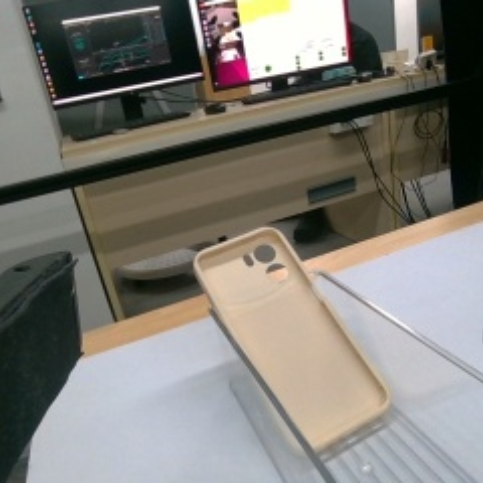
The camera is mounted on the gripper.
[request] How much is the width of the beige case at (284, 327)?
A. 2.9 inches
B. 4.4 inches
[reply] A
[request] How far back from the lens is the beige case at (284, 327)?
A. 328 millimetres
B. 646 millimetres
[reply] A
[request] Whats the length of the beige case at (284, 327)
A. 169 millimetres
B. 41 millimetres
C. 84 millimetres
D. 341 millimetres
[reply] A
